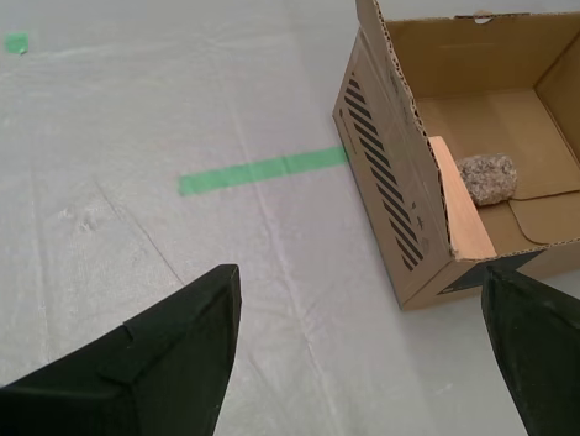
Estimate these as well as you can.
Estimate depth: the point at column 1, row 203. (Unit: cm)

37.6 centimeters

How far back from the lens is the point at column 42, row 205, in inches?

15.0 inches

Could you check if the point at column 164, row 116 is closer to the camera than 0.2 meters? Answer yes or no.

no

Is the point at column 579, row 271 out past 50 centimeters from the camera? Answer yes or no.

no

